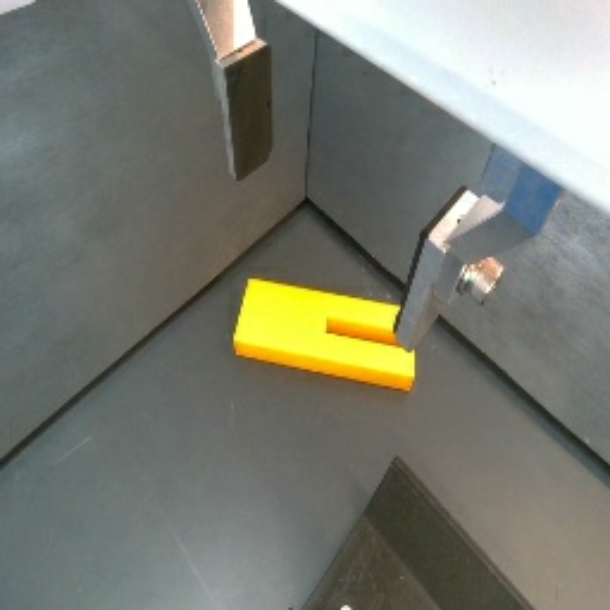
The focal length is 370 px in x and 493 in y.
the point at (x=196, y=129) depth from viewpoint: 343 millimeters
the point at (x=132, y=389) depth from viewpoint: 312 millimeters
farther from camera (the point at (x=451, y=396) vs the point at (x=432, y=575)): the point at (x=451, y=396)
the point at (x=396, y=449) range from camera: 290 millimeters
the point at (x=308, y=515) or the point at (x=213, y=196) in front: the point at (x=308, y=515)
